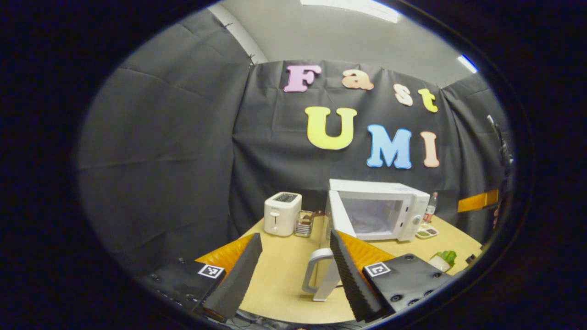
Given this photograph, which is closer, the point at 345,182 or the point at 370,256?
the point at 370,256

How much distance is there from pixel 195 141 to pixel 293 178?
0.642 m

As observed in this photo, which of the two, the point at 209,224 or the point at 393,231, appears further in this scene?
the point at 209,224

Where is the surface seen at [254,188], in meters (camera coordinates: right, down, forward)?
(-0.278, 0.167, 0.983)

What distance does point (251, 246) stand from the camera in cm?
11.0

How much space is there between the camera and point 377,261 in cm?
7.1

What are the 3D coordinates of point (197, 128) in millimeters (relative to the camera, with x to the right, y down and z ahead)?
(-527, -244, 645)

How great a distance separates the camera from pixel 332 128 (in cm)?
91.8

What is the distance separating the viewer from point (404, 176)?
84.1 cm

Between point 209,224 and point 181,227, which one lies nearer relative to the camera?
point 181,227

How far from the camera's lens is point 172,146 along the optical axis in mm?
507

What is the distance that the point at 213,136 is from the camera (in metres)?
0.761

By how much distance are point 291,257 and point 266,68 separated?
4.900 feet

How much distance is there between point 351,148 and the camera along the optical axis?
89.2cm

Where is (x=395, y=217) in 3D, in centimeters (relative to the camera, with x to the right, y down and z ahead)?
(43.1, 24.4, 48.1)

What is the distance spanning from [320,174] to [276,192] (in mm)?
317

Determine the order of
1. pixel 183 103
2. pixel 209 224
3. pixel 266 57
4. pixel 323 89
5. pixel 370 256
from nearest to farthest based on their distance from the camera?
pixel 370 256 → pixel 183 103 → pixel 209 224 → pixel 323 89 → pixel 266 57

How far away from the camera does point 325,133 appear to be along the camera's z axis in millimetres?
911

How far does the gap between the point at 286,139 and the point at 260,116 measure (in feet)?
0.908

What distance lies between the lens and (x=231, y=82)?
832mm

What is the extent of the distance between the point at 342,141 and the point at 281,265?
0.833 m

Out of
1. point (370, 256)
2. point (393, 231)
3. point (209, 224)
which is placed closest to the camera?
point (370, 256)

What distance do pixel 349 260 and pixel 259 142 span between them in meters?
0.951
